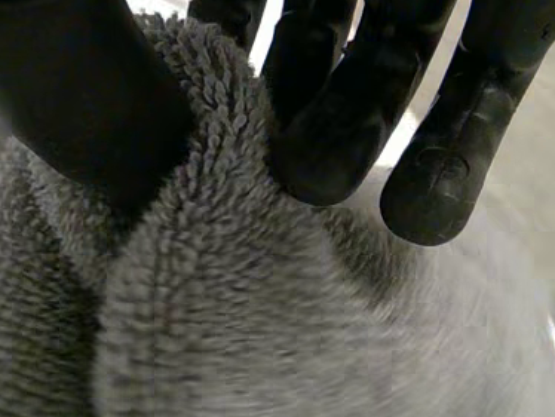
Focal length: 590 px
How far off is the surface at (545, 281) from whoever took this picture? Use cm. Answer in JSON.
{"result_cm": 64.4}
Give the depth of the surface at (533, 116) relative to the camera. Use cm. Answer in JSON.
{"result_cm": 68.4}
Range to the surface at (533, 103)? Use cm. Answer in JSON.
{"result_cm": 68.6}
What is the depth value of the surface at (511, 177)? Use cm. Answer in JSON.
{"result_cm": 68.8}
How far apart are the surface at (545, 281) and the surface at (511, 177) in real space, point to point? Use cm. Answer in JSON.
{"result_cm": 12.4}
